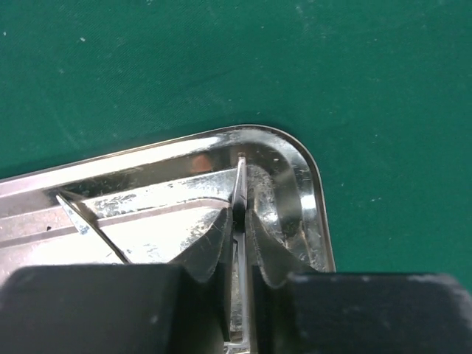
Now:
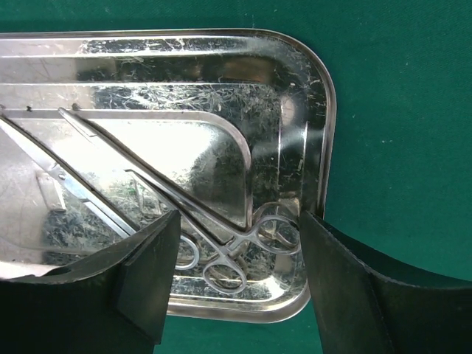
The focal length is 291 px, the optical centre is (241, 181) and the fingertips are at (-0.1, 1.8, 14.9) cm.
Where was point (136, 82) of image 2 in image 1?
[140, 187]
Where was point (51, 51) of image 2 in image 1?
[63, 179]
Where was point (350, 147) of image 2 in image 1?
[346, 209]
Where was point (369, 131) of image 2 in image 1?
[359, 194]
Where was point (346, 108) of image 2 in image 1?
[334, 178]
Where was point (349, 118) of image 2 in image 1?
[339, 186]
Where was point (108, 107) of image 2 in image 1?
[118, 213]
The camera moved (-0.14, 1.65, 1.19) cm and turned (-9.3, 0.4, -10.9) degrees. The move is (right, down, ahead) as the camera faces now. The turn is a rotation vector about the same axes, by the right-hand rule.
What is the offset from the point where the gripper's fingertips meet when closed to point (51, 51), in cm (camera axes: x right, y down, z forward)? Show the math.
Same point in image 1: (63, 179)
Lens distortion: small
Without the rotation = (63, 179) rotated by (9.3, -0.4, 10.9) degrees = (64, 96)
Parallax in y = 96 - 51 = 45 px
Pixels from centre = 96 - 181 = -85 px
Depth = (focal length × move down - pixels from centre × move ahead) / parallax = (291 × 1.65 - (-85) × 1.19) / 45 = (480.15 - (-101.15)) / 45 = 581.3 / 45 = 12.9 cm
Right of the camera = (x - centre x) × depth / focal length = (51 - 241) × 12.9 / 291 = -8.4 cm
Down from the camera = (y - centre y) × depth / focal length = (51 - 181) × 12.9 / 291 = -5.8 cm
From the fingertips = (right, down, depth) - fingertips = (-8.4, -5.8, 12.9) - (-0.1, 1.8, 14.9) = (-8.3, -7.6, -2.0) cm
Would closing now pinch that exact spot? no
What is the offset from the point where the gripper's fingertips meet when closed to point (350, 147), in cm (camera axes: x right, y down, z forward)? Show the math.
Same point in image 1: (346, 209)
Lens distortion: small
Without the rotation = (346, 209) rotated by (9.3, -0.4, 10.9) degrees = (340, 181)
Parallax in y = 181 - 147 = 34 px
Pixels from centre = 181 - 181 = 0 px
Depth = (focal length × move down - pixels from centre × move ahead) / parallax = (291 × 1.65 - 0 × 1.19) / 34 = (480.15 - 0) / 34 = 480.15 / 34 = 14.1 cm
Right of the camera = (x - centre x) × depth / focal length = (350 - 241) × 14.1 / 291 = 5.3 cm
Down from the camera = (y - centre y) × depth / focal length = (147 - 181) × 14.1 / 291 = -1.6 cm
From the fingertips = (right, down, depth) - fingertips = (5.3, -1.6, 14.1) - (-0.1, 1.8, 14.9) = (5.4, -3.4, -0.8) cm
Would closing now pinch that exact spot? no
